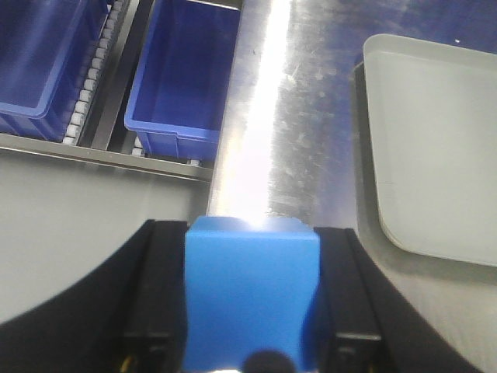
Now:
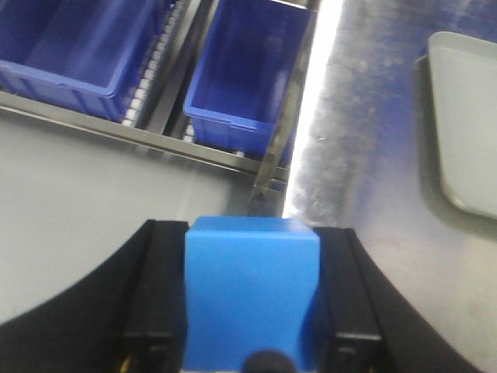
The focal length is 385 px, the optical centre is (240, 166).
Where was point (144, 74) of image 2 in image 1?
[83, 84]
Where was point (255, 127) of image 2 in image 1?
[204, 136]
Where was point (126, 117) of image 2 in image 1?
[66, 134]
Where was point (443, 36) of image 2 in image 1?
[381, 39]
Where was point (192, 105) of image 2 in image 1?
[133, 118]
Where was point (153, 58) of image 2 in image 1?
[92, 66]
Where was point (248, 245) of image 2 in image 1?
moved
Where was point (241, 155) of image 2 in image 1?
[196, 165]
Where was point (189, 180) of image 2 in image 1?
[147, 193]
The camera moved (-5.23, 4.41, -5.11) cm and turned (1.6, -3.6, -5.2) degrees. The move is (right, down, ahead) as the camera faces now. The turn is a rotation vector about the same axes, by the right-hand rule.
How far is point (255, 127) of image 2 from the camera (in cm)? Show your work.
Same point in image 1: (204, 136)
Lens distortion: small
Without the rotation = (204, 136) rotated by (-1.6, 3.6, 5.2) degrees = (231, 145)
Parallax in x = 231 − 255 = -24 px
Pixels from centre = 231 − 240 = -9 px
Depth = (focal length × move right − pixels from centre × move ahead) ÷ parallax = (385 × (-5.23) − (-9) × (-5.11)) ÷ (-24) = (-2013.55 − 45.99) ÷ (-24) = -2059.54 ÷ (-24) = 85.8 cm
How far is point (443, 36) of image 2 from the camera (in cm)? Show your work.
Same point in image 1: (381, 39)
Lens distortion: small
Without the rotation = (381, 39) rotated by (-1.6, 3.6, 5.2) degrees = (419, 62)
Parallax in y = 62 − 36 = 26 px
Pixels from centre = 62 − 166 = -104 px
Depth = (focal length × move down − pixels from centre × move ahead) ÷ parallax = (385 × 4.41 − (-104) × (-5.11)) ÷ 26 = (1697.85 − 531.44) ÷ 26 = 1166.41 ÷ 26 = 44.9 cm
